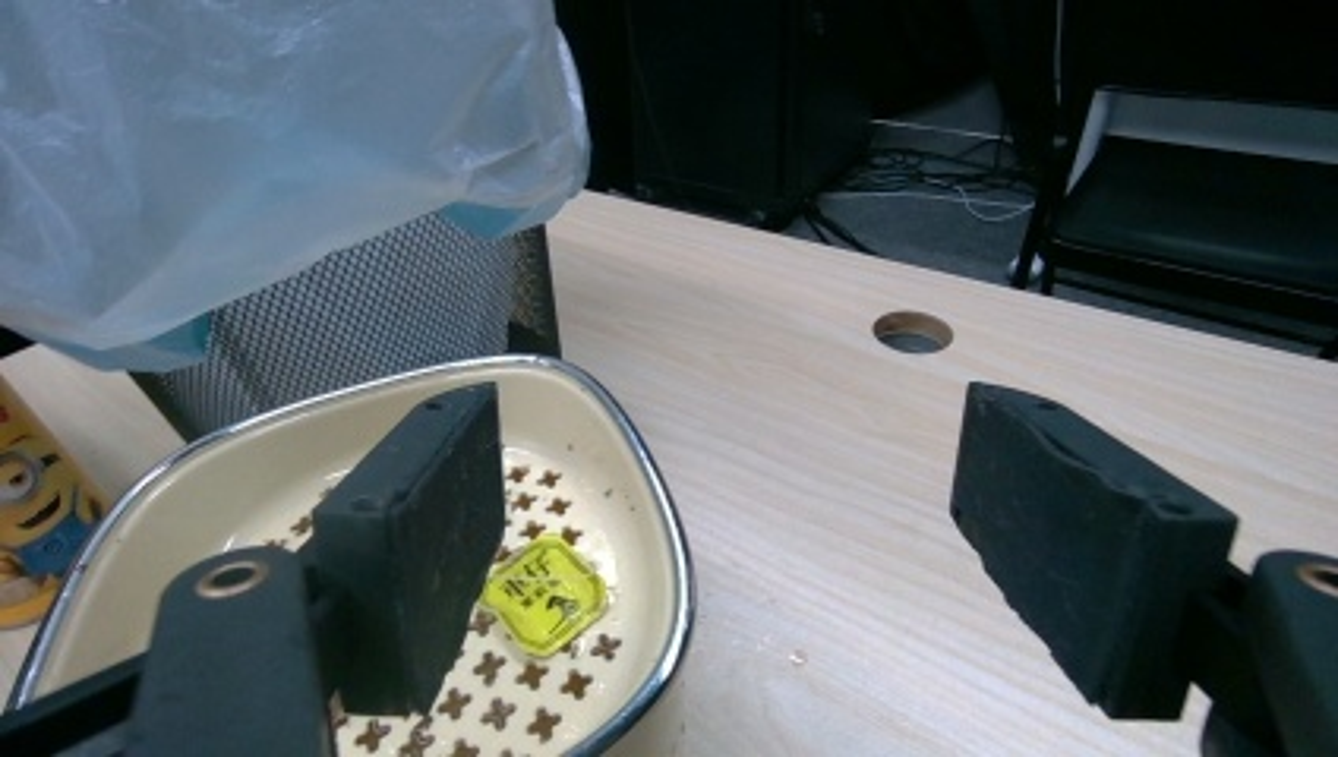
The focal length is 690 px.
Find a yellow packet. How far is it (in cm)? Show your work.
Location: (544, 594)
Endpoints: (508, 628), (585, 558)
Size in the image = sqrt((585 - 508)**2 + (628 - 558)**2) = 104 px
Actual size ~ 2.7 cm
Depth = focal length * actual size / size in the image = 690 * 2.7 / 104 = 17.9 cm
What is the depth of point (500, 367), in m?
0.22
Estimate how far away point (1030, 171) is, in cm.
200.9
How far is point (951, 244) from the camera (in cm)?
179.7
